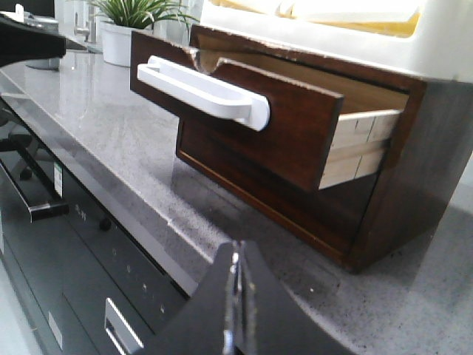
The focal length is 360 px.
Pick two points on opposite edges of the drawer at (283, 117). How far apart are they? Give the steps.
Real span ≈ 27.0 cm
Edges: (137, 68), (384, 152)
Apparent span = √((384 - 137)² + (152 - 68)²) = 261 px
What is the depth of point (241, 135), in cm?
34.0
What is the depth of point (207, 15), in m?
0.518
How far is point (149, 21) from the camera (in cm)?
122.5
